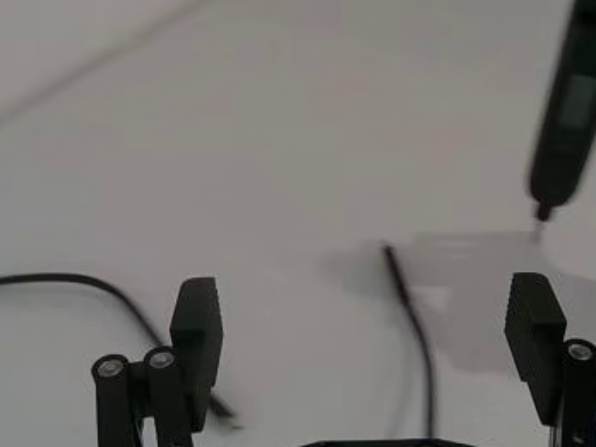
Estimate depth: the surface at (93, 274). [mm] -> 391 millimetres
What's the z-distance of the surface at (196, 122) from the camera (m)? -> 0.498 metres
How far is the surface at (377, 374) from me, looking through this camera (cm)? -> 33.4 centimetres
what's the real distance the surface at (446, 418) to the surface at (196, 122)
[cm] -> 28.6 centimetres
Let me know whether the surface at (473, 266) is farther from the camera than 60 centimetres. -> No
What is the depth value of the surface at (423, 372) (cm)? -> 33.4 centimetres
